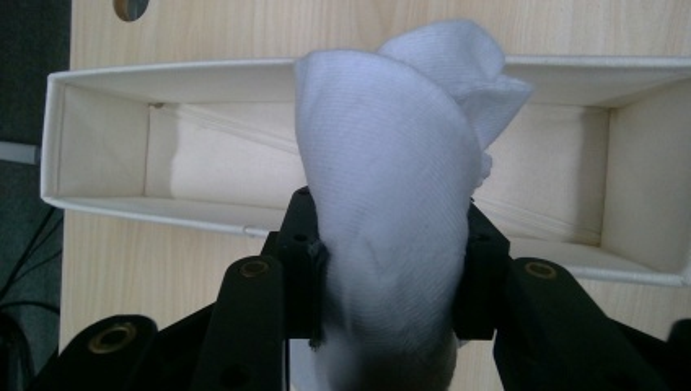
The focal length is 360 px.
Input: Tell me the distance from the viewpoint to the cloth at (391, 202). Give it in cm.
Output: roughly 7.7 cm
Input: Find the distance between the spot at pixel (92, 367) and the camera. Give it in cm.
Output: roughly 5.1 cm
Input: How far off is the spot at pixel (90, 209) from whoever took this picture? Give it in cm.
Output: roughly 25.6 cm
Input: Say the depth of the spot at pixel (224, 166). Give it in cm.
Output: roughly 32.4 cm
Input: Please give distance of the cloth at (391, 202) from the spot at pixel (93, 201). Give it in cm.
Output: roughly 29.8 cm
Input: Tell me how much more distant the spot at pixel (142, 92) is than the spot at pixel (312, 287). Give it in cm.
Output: roughly 22.0 cm
